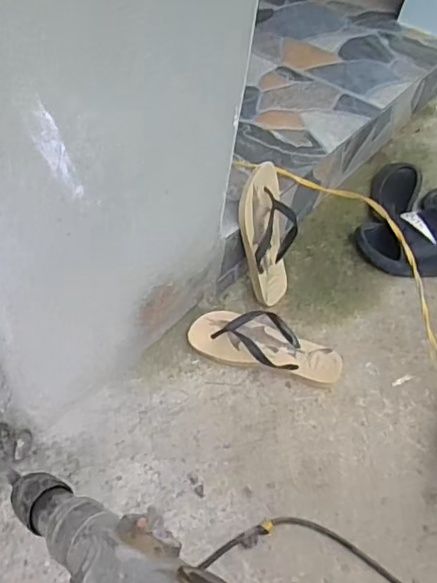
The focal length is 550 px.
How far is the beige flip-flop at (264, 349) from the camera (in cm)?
82.7
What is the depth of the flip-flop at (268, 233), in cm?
84.3
